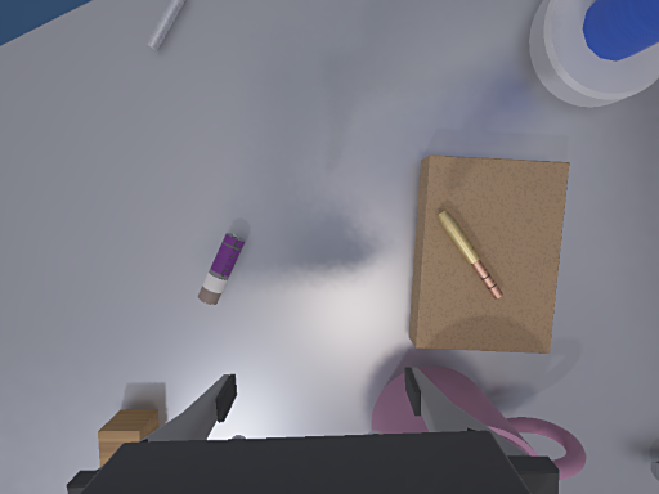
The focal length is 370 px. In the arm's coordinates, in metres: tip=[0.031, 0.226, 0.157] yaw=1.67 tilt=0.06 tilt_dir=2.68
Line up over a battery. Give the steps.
Battery: pixel (220, 269)
Spot straight below the gripper: (322, 309)
Error right in the picture ~ -0.068 m
Error up in the picture ~ 0.036 m
Picture right, in the arm's axes = (cos(yaw), sin(yaw)) = (cos(1.67), sin(1.67)) = (-0.099, 0.995)
Picture up, in the arm's axes = (-sin(yaw), cos(yaw)) = (-0.995, -0.099)
Move = error right * picture right + error up * picture up = -0.068 * (-0.099, 0.995) + 0.036 * (-0.995, -0.099) = (-0.029, -0.071) m
Goal = tip + move = (0.031, 0.226) + (-0.029, -0.071) = (0.002, 0.155) m
Distance to move = sqrt((-0.029)**2 + (-0.071)**2) = 0.077 m
Already lined up (within 0.02 m)? 0.077 >= 0.02, so no
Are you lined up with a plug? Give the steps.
Plug: pixel (467, 251)
Spot straight below the gripper: (322, 309)
Error right in the picture ~ 0.095 m
Error up in the picture ~ 0.042 m
Picture right, in the arm's axes = (cos(yaw), sin(yaw)) = (cos(1.67), sin(1.67)) = (-0.099, 0.995)
Picture up, in the arm's axes = (-sin(yaw), cos(yaw)) = (-0.995, -0.099)
Move = error right * picture right + error up * picture up = 0.095 * (-0.099, 0.995) + 0.042 * (-0.995, -0.099) = (-0.051, 0.090) m
Goal = tip + move = (0.031, 0.226) + (-0.051, 0.090) = (-0.020, 0.316) m
Distance to move = sqrt((-0.051)**2 + 0.090**2) = 0.103 m
Lined up (within 0.02 m)? 0.103 >= 0.02, so no
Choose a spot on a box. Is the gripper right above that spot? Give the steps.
Box: pixel (507, 247)
Spot straight below the gripper: (322, 309)
Error right in the picture ~ 0.125 m
Error up in the picture ~ 0.042 m
Picture right, in the arm's axes = (cos(yaw), sin(yaw)) = (cos(1.67), sin(1.67)) = (-0.099, 0.995)
Picture up, in the arm's axes = (-sin(yaw), cos(yaw)) = (-0.995, -0.099)
Move = error right * picture right + error up * picture up = 0.125 * (-0.099, 0.995) + 0.042 * (-0.995, -0.099) = (-0.054, 0.120) m
Goal = tip + move = (0.031, 0.226) + (-0.054, 0.120) = (-0.023, 0.346) m
Distance to move = sqrt((-0.054)**2 + 0.120**2) = 0.132 m
Lined up (within 0.02 m)? 0.132 >= 0.02, so no
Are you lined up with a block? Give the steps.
Block: pixel (125, 430)
Spot straight below the gripper: (322, 309)
Error right in the picture ~ -0.135 m
Error up in the picture ~ -0.068 m
Picture right, in the arm's axes = (cos(yaw), sin(yaw)) = (cos(1.67), sin(1.67)) = (-0.099, 0.995)
Picture up, in the arm's axes = (-sin(yaw), cos(yaw)) = (-0.995, -0.099)
Move = error right * picture right + error up * picture up = -0.135 * (-0.099, 0.995) + (-0.068) * (-0.995, -0.099) = (0.081, -0.128) m
Goal = tip + move = (0.031, 0.226) + (0.081, -0.128) = (0.112, 0.098) m
Distance to move = sqrt(0.081**2 + (-0.128)**2) = 0.151 m
Lined up (within 0.02 m)? 0.151 >= 0.02, so no
